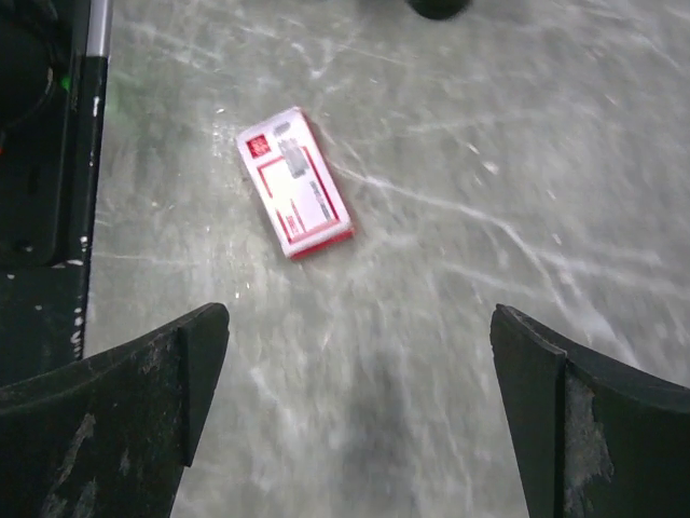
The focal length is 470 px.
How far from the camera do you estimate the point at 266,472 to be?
23.6 cm

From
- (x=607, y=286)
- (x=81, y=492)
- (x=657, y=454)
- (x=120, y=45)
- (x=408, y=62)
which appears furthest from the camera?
(x=120, y=45)

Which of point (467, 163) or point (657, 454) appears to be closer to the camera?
point (657, 454)

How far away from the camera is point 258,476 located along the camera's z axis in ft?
0.78

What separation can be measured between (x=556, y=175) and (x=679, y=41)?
97 millimetres

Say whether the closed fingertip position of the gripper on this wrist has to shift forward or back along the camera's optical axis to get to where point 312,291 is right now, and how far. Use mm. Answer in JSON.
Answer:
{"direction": "forward", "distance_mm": 93}

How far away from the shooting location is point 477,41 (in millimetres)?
244

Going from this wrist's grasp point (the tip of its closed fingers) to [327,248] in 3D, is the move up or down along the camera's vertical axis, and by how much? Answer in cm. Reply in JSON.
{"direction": "up", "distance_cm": 2.3}

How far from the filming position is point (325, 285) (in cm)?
24.2

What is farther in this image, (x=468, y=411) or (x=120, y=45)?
(x=120, y=45)

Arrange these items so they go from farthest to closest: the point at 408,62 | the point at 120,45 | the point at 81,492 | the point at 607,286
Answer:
the point at 120,45 → the point at 408,62 → the point at 607,286 → the point at 81,492

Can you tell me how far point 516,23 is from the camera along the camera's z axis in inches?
9.54

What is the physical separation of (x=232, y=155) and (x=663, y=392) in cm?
22.8

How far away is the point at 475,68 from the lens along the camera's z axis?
24.3cm

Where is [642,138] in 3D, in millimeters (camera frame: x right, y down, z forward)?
(152, -62, 228)

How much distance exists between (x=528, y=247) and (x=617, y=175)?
0.06 m

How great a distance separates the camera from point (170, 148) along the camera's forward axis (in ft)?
0.85

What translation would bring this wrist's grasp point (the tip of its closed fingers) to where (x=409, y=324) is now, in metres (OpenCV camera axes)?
(0.028, 0.015, 0.085)

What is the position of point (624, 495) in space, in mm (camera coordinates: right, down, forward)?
(42, 36, 68)

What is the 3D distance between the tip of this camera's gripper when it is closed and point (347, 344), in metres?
0.09

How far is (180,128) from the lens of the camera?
0.26 meters

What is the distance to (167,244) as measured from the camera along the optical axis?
0.25 metres

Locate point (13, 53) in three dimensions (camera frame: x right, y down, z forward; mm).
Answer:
(-155, -96, 227)

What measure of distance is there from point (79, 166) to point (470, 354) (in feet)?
0.75

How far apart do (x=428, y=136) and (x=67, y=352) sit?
0.723 ft

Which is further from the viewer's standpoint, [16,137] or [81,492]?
[16,137]

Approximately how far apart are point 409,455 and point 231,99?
20.8 cm
